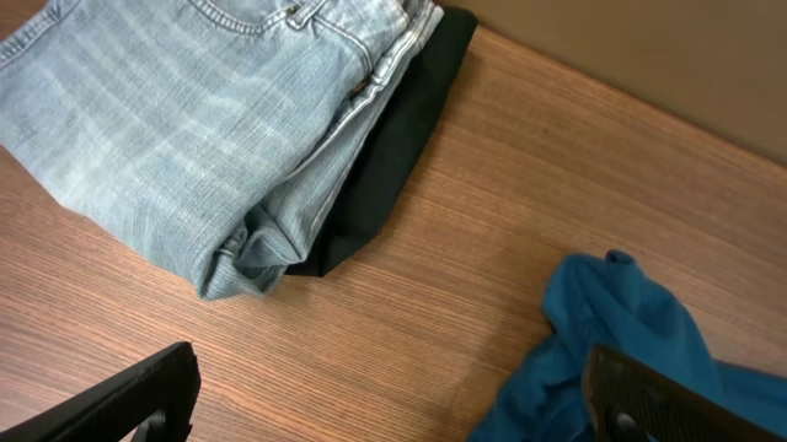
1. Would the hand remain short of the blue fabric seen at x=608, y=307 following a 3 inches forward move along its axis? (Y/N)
Y
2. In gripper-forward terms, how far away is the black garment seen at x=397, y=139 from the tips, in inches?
8.7 inches
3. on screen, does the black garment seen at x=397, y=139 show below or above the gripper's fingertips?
above
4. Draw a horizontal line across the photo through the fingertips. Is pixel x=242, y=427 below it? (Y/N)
Y
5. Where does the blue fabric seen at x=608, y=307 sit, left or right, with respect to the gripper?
right
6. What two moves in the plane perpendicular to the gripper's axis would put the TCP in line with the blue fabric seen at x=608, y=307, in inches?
6.4 inches right and 4.7 inches down
